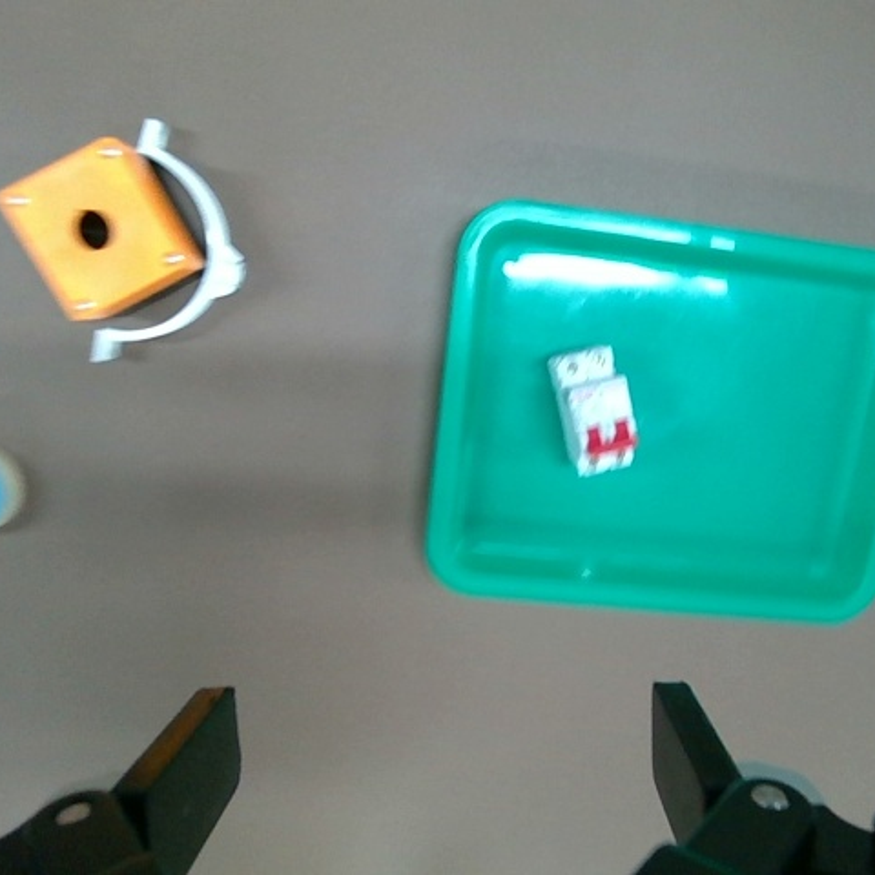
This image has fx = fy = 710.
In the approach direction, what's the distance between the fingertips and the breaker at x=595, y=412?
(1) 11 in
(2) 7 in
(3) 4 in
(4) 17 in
1

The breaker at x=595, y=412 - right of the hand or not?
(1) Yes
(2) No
1

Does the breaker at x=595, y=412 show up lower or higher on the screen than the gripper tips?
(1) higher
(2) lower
1

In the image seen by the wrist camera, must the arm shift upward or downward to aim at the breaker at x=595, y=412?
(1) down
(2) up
2

